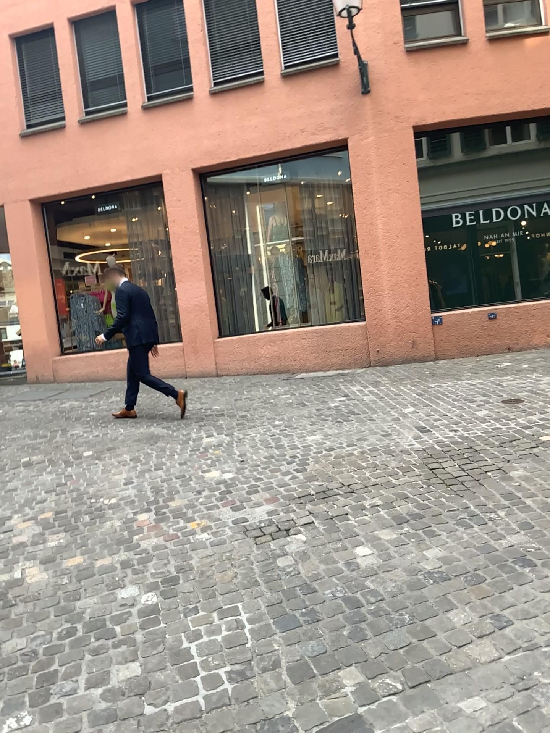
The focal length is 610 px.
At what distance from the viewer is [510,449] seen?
436 centimetres

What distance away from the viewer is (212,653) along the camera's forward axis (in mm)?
2381

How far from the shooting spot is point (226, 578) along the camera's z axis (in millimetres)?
2949

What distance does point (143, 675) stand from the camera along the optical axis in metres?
2.29

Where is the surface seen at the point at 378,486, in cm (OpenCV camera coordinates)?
(68, 83, 392)

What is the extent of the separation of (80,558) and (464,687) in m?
2.14

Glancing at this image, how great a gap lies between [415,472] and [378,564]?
130 centimetres

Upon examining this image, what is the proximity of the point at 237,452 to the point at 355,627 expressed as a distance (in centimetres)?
260

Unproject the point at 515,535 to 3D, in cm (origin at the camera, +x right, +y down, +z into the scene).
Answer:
(121, 89, 304)

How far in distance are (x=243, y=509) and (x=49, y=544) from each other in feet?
3.84

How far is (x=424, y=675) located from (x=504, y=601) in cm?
57

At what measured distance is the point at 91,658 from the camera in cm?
242

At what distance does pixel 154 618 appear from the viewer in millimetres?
2662

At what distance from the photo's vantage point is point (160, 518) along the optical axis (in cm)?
378

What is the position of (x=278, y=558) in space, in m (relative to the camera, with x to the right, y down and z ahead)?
(0.02, 1.02, 3.10)

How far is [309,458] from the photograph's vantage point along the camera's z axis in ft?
15.3

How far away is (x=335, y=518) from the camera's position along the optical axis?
3506 mm
